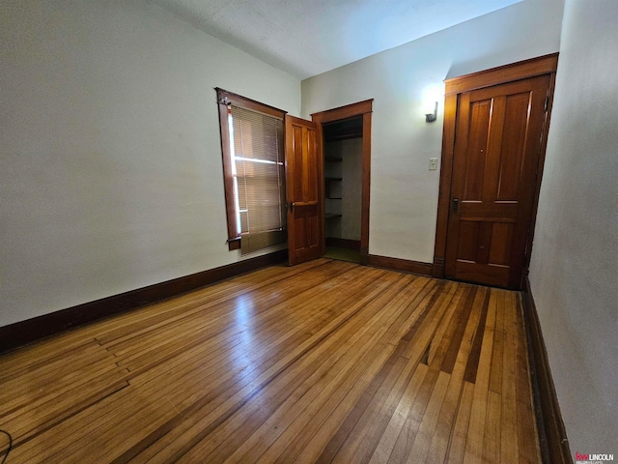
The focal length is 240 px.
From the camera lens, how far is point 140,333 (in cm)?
194

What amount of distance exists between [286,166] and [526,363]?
10.1 feet

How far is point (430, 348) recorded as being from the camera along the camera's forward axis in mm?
1686

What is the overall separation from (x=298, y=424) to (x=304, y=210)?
9.51ft

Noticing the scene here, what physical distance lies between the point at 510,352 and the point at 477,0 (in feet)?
10.0

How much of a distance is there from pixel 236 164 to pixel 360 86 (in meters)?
2.04

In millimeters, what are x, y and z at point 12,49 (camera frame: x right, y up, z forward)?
(-2032, 1245, 1637)

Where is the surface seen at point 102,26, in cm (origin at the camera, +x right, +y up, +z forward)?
(-172, 171, 200)

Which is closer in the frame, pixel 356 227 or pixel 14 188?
pixel 14 188

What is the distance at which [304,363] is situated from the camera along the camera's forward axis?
1.54 m

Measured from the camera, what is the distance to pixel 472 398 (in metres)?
1.27

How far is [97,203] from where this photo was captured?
2.06 m

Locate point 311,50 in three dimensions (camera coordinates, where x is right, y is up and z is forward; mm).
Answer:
(31, 2318, 3062)

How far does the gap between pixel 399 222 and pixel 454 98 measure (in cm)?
154

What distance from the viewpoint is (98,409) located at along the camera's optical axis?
1.25m

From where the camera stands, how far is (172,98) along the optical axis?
2.47m

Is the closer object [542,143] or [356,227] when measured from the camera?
[542,143]

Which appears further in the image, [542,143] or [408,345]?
[542,143]

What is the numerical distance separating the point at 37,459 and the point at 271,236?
287 cm

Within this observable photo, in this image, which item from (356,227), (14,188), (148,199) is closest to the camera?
(14,188)

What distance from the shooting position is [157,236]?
8.09 feet

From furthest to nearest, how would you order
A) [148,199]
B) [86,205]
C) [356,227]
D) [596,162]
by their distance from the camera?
[356,227]
[148,199]
[86,205]
[596,162]

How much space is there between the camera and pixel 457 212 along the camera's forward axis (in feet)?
9.25
